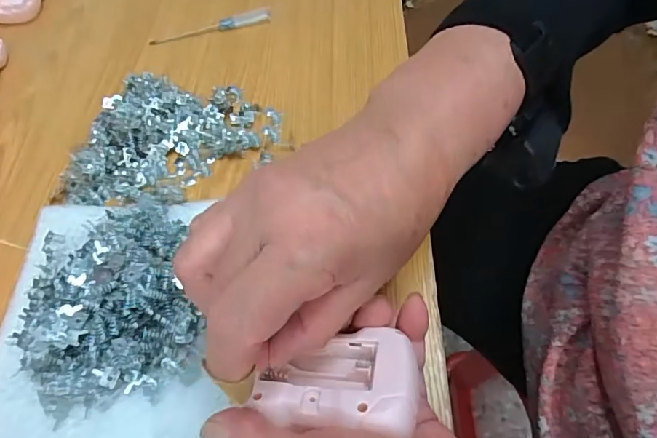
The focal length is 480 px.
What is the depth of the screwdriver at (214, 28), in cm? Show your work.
Opposite edges: (148, 44), (270, 13)
True span across the view ≈ 12.1 cm
Span in pixels = √((270 − 148)² + (44 − 13)²) = 126 px
Distance from the camera = focal length × true span ÷ span in pixels = 480 × 12.1 ÷ 126 = 46.1 cm
